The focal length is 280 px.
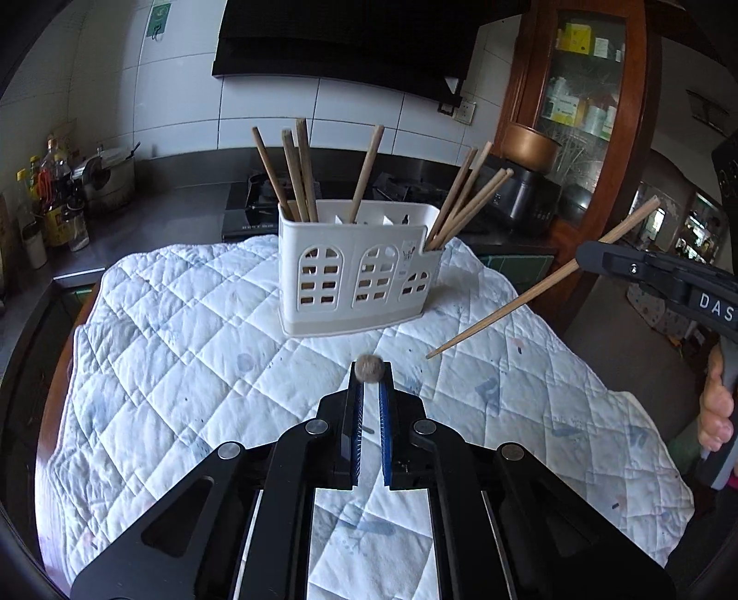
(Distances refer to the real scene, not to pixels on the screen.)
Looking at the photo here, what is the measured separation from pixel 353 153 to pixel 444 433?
1.04 m

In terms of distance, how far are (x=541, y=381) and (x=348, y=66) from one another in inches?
38.86

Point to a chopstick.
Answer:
(369, 370)

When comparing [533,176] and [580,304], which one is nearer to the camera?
[533,176]

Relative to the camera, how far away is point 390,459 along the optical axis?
7.0cm

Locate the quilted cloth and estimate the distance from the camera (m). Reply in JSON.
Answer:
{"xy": [185, 346], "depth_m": 0.273}

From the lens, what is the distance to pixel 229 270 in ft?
1.31

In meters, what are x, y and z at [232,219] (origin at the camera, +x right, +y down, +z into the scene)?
(-0.325, -0.184, 0.589)

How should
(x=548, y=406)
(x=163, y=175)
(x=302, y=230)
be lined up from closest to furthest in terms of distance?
(x=302, y=230) → (x=548, y=406) → (x=163, y=175)

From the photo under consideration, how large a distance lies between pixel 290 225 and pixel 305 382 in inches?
6.04

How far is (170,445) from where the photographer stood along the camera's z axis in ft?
0.60

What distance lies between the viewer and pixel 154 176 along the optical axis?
68.2 cm

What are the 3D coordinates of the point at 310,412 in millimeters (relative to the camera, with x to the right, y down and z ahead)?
(-58, 108, 251)

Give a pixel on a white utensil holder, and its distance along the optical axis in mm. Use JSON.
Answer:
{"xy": [355, 277], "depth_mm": 298}

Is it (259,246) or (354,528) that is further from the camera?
(259,246)

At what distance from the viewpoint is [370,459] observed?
220mm

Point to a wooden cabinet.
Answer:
[586,116]

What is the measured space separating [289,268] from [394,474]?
0.23 metres

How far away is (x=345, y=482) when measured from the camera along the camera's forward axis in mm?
66

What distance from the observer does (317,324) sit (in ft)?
1.06

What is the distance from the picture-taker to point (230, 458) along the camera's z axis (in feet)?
0.20
